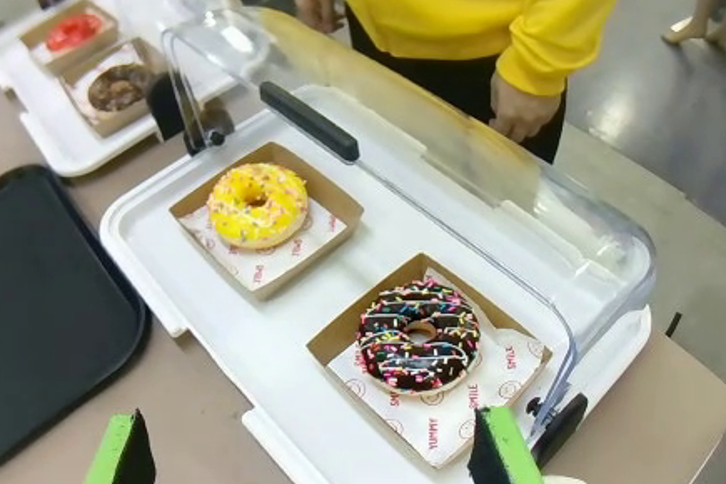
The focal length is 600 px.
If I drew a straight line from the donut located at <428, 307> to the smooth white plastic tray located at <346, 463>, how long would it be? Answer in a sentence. The straight-line distance between the donut located at <428, 307> and the smooth white plastic tray located at <346, 463> is 133 mm.
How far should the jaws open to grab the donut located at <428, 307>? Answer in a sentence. The donut located at <428, 307> has a width of 91 mm.
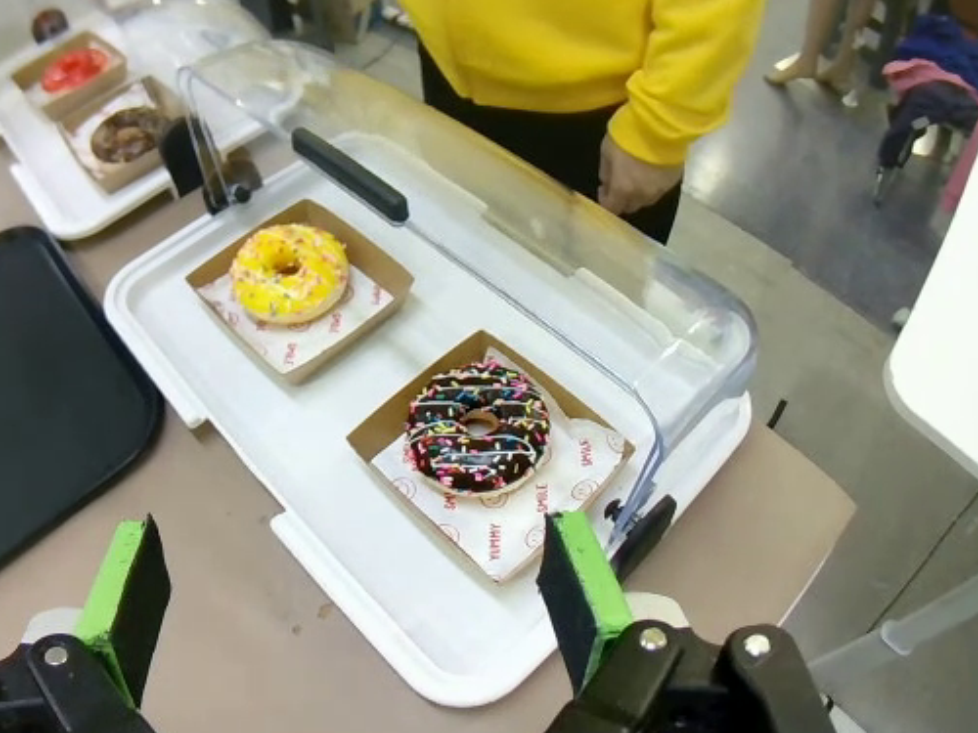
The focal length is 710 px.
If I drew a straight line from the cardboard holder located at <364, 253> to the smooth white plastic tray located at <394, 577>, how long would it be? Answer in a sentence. The straight-line distance between the cardboard holder located at <364, 253> and the smooth white plastic tray located at <394, 577> is 266 mm.
